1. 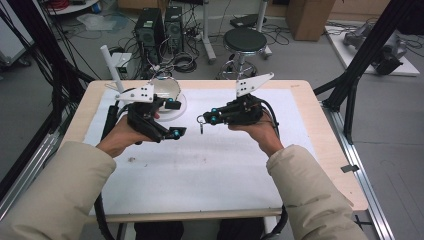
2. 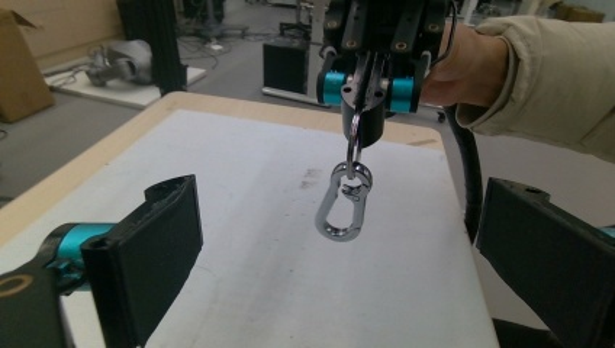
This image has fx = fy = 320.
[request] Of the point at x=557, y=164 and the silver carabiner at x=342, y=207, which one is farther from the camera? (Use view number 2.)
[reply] The point at x=557, y=164
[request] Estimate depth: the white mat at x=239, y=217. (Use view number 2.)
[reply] 0.392 m
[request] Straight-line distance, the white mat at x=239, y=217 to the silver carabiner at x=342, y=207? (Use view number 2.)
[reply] 0.135 m
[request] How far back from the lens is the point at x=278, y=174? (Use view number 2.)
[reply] 0.469 m
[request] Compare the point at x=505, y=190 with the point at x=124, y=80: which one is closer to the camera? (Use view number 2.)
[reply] The point at x=505, y=190
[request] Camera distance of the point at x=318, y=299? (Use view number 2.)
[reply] 0.310 m
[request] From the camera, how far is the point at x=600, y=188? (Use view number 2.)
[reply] 1.728 m
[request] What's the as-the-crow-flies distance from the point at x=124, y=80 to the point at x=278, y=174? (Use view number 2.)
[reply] 2.339 m
